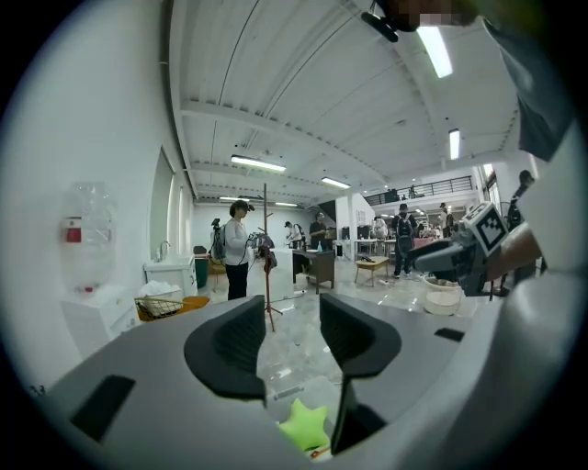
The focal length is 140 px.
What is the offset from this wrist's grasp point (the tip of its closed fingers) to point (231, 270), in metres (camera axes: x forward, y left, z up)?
(1.466, 0.748, -0.449)

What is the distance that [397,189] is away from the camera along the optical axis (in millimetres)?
4592

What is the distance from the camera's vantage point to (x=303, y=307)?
1.943m

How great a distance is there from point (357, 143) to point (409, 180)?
9.015 feet

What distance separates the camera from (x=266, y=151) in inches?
89.71

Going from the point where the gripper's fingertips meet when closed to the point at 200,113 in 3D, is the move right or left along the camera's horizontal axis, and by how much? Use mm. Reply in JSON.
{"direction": "left", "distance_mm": 1233}

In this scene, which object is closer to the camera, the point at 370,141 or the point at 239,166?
the point at 370,141

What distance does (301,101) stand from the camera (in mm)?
1555

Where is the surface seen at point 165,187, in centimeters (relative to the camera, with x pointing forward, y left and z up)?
(212.0, 251.2, 82.3)

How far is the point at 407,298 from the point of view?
5.742 ft

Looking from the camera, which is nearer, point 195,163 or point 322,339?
point 322,339

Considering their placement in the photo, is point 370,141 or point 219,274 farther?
point 219,274

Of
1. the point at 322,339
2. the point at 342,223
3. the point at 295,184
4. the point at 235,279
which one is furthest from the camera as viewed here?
the point at 342,223

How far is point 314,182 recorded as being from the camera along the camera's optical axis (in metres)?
4.901

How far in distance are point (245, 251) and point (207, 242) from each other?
4167mm

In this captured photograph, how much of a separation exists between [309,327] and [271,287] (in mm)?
1517

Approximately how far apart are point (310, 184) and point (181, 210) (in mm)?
4302

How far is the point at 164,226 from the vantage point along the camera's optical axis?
2.157 meters

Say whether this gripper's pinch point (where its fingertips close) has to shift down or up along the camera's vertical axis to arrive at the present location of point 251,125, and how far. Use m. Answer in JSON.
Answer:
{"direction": "up", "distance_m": 1.610}

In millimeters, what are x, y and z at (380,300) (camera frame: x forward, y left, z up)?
(1893, -1431, -1167)

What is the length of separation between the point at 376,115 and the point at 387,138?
0.800 meters

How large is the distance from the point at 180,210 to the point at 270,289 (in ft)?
10.565

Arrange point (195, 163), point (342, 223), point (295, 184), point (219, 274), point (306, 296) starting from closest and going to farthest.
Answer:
1. point (306, 296)
2. point (195, 163)
3. point (219, 274)
4. point (295, 184)
5. point (342, 223)

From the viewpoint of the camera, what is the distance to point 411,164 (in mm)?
3156

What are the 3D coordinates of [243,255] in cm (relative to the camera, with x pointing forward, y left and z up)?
(162.2, 59.4, -32.3)

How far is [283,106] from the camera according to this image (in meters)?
1.634

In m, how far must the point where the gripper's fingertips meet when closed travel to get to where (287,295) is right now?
2.614
